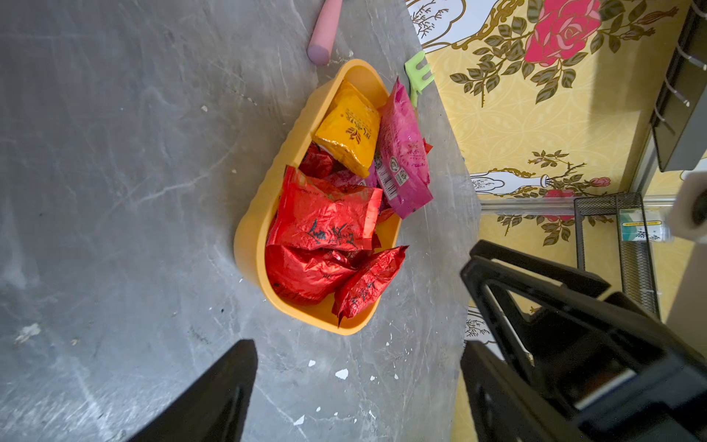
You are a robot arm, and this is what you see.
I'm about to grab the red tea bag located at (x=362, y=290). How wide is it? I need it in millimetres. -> roughly 30mm
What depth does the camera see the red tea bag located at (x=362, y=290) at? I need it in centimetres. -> roughly 22.6cm
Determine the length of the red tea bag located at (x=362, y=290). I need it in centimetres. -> roughly 8.8cm
